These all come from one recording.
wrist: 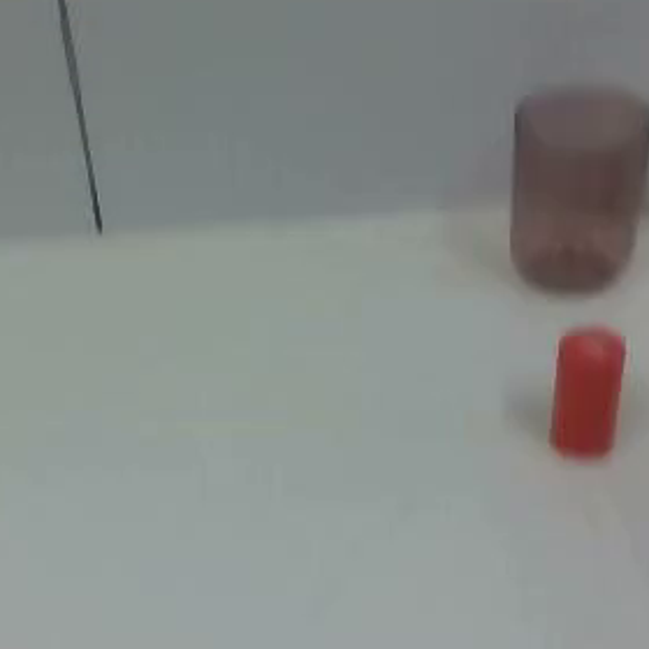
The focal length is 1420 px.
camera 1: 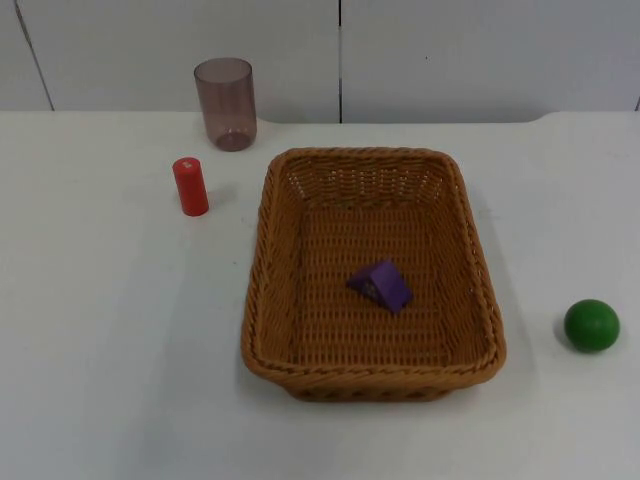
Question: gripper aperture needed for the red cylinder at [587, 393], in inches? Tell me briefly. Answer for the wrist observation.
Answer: The red cylinder at [587, 393] is approximately 1.1 inches in width.

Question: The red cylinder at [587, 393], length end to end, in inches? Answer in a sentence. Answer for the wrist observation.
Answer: At full length, the red cylinder at [587, 393] measures close to 2.6 inches.

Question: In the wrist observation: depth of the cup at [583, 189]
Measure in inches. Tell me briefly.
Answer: The camera depth at the cup at [583, 189] is 29.1 inches.

